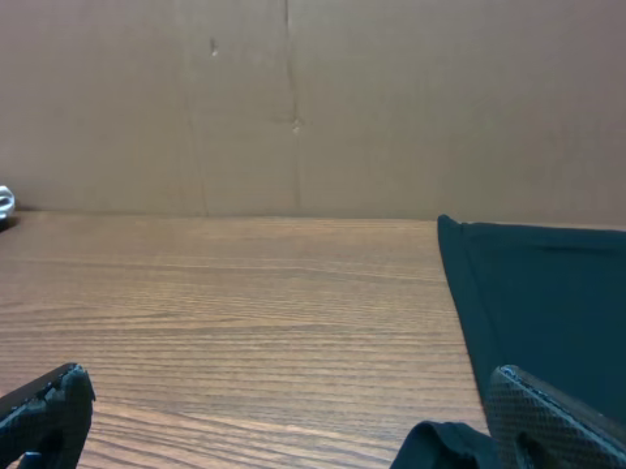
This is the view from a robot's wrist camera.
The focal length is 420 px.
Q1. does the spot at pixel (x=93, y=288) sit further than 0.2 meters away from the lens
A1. Yes

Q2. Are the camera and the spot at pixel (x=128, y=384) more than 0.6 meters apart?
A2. No

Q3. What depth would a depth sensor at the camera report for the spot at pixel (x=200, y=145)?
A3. Approximately 0.618 meters

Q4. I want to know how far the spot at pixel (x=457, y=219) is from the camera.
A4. Approximately 0.628 meters

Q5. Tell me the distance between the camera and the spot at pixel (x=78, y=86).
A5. Approximately 0.597 meters

